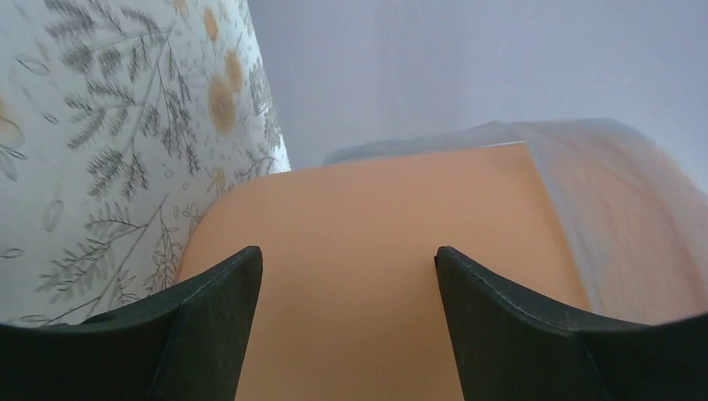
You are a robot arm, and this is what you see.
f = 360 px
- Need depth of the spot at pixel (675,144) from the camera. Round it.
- ~47 cm
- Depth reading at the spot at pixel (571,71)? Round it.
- ~42 cm
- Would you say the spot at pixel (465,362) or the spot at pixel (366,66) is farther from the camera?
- the spot at pixel (366,66)
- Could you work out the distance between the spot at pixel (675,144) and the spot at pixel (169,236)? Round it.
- ~60 cm
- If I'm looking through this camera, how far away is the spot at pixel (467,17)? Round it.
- ~39 cm
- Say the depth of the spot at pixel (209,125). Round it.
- ~24 cm
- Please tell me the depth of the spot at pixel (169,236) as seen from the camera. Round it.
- ~19 cm
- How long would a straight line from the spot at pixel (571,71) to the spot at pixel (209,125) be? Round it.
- ~41 cm
